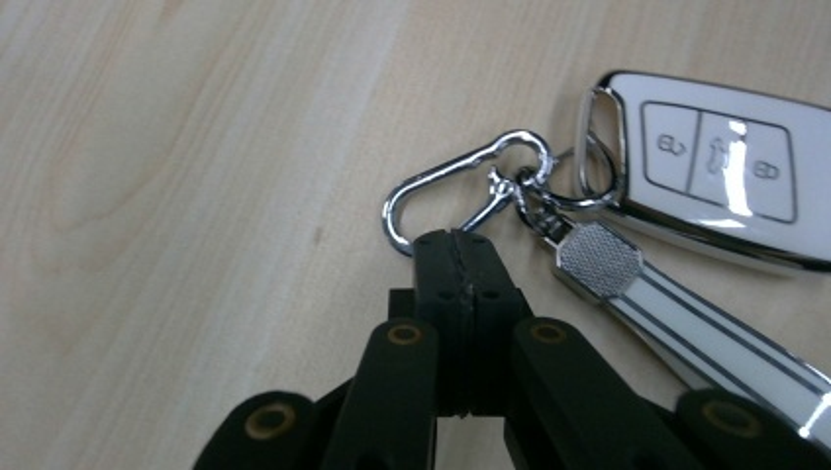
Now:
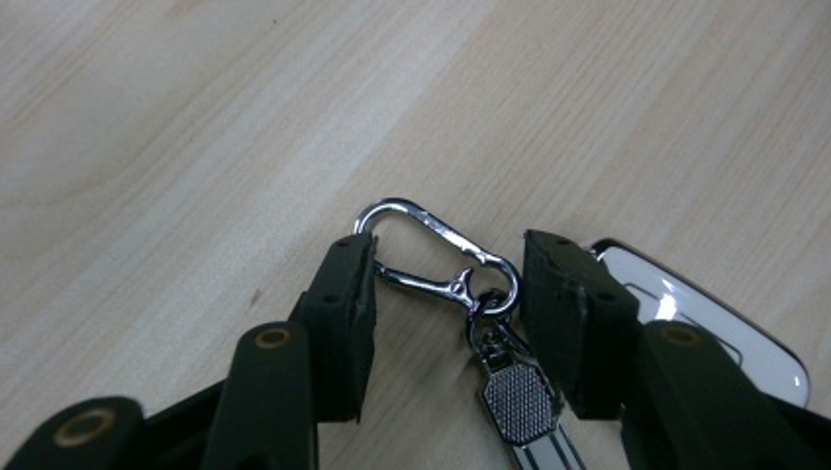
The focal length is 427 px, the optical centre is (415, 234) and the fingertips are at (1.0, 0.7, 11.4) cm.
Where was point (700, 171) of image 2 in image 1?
out of view
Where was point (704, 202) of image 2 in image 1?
[717, 9]
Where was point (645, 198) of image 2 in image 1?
[656, 26]
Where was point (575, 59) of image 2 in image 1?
out of view
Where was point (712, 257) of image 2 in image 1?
[744, 58]
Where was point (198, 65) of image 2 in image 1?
[201, 51]
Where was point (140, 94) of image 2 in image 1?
[158, 93]
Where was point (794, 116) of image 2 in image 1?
out of view
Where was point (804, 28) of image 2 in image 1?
out of view
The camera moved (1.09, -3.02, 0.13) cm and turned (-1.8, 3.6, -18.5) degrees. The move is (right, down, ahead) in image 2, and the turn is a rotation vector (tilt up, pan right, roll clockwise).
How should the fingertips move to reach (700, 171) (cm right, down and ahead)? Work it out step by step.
Match in image 1: out of view, so can't triangulate
Depth by eye ≈ 12.9 cm
Right of the camera = (x - centre x) * depth / focal length = (700 - 415) * 12.9 / 427 = 8.6 cm
Down from the camera = (y - centre y) * depth / focal length = (171 - 234) * 12.9 / 427 = -1.9 cm
From the fingertips = (right, down, depth) - fingertips = (8.6, -1.9, 12.9) - (1.0, 0.7, 11.4) = (7.6, -2.6, 1.5) cm
Between the fingers? no
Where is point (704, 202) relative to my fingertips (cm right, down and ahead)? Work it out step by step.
Match in image 1: (717, 9)
Lens distortion: small
Without the rotation = (717, 9) rotated by (1.8, -3.6, 18.5) degrees = (737, 103)
Parallax in y = 103 - 202 = -99 px
Pixels from centre = 103 - 234 = -131 px
Depth = (focal length * move down - pixels from centre * move ahead) / parallax = (427 * (-3.02) - (-131) * 0.13) / (-99) = (-1289.54 - (-17.03)) / (-99) = -1272.51 / (-99) = 12.9 cm
Right of the camera = (x - centre x) * depth / focal length = (704 - 415) * 12.9 / 427 = 8.7 cm
Down from the camera = (y - centre y) * depth / focal length = (202 - 234) * 12.9 / 427 = -1.0 cm
From the fingertips = (right, down, depth) - fingertips = (8.7, -1.0, 12.9) - (1.0, 0.7, 11.4) = (7.7, -1.7, 1.5) cm
Between the fingers? no
